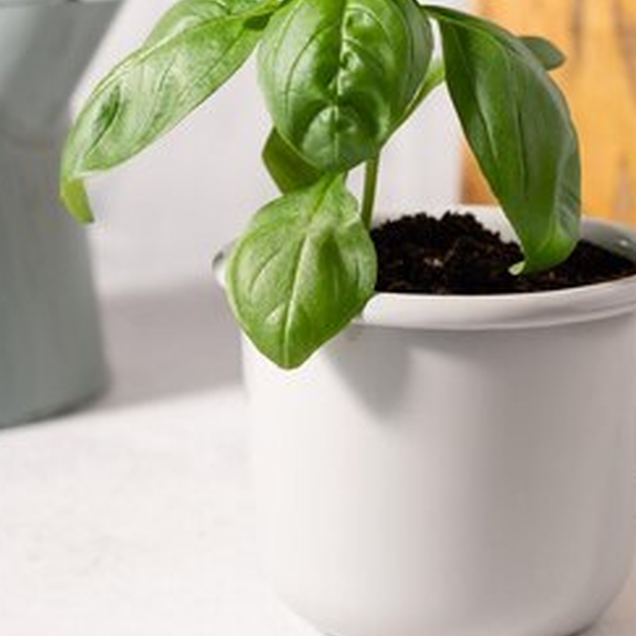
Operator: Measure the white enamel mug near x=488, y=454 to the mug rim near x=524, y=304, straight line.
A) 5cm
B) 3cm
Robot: B
